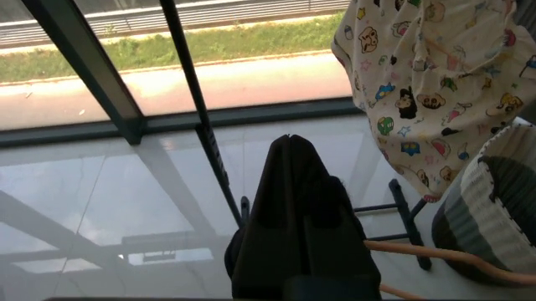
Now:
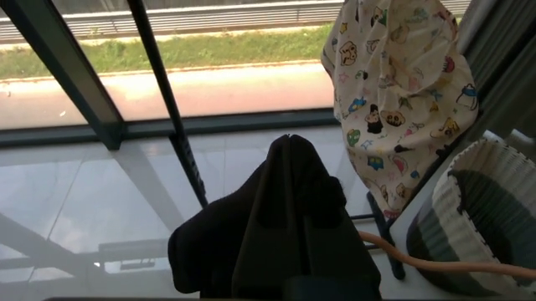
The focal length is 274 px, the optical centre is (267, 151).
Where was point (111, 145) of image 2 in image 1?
[133, 139]
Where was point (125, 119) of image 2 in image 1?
[145, 114]
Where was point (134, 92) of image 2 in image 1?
[149, 89]
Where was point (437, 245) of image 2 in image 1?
[467, 234]
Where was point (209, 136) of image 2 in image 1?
[226, 129]
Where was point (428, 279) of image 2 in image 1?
[455, 269]
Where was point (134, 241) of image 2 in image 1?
[157, 234]
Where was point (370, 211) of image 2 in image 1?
[393, 201]
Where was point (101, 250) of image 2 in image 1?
[125, 243]
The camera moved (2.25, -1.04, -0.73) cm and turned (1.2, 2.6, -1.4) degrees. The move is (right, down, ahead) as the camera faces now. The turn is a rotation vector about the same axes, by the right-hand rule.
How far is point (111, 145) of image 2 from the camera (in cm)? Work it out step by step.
In image 1: (133, 139)
Lens distortion: small
Without the rotation = (133, 139) rotated by (-1.2, -2.6, 1.4) degrees = (118, 141)
Shift in x = 118 - 111 = 7 px, too small to triangulate
Depth by eye ≈ 111.5 cm
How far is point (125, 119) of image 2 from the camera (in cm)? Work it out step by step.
In image 1: (145, 114)
Lens distortion: small
Without the rotation = (145, 114) rotated by (-1.2, -2.6, 1.4) degrees = (131, 116)
Shift in x = 131 - 125 = 6 px, too small to triangulate
Depth by eye ≈ 121.2 cm
